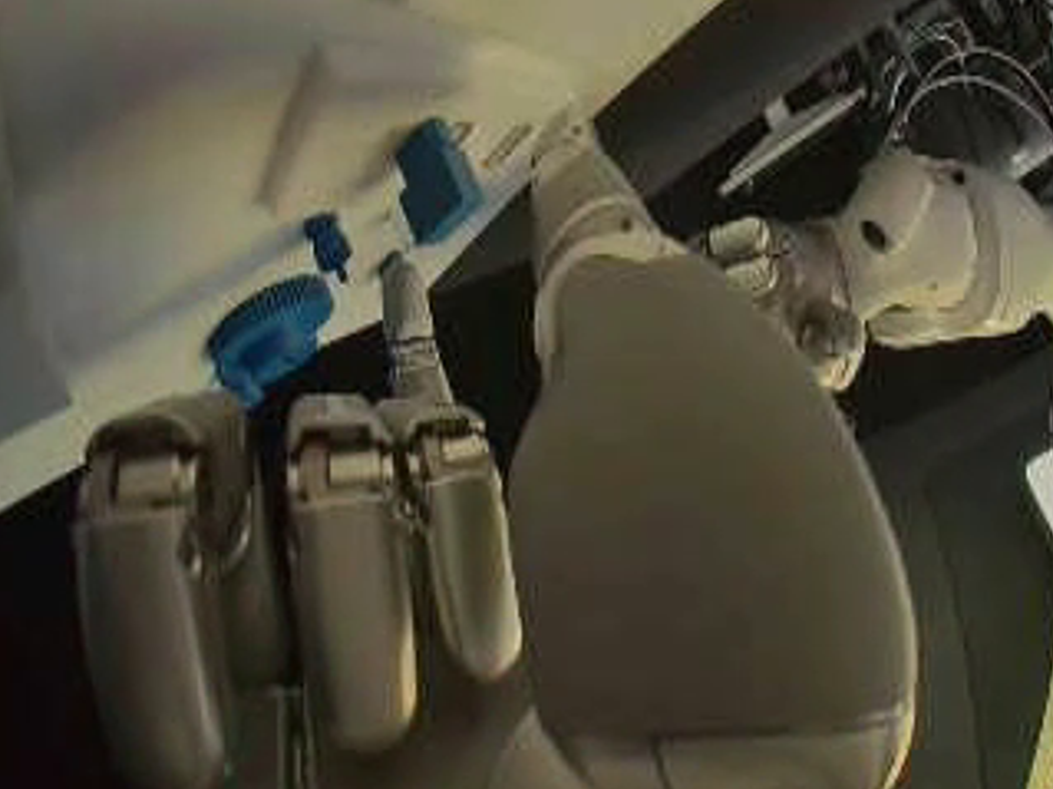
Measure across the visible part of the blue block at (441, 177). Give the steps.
Actual size ≈ 2.2 cm
Opposite edges: (401, 194), (471, 166)
Size in pixels = sqrt((471 - 401)^2 + (194 - 166)^2) = 75 px
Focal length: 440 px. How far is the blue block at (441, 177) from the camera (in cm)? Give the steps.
Distance from the camera = focal length * actual size / size in pixels = 440 * 2.2 / 75 = 12.9 cm
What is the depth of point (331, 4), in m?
0.074
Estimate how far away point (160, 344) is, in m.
0.135
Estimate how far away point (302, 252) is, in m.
0.159
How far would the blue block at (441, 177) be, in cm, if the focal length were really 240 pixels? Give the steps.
Distance from the camera = focal length * actual size / size in pixels = 240 * 2.2 / 75 = 7.0 cm
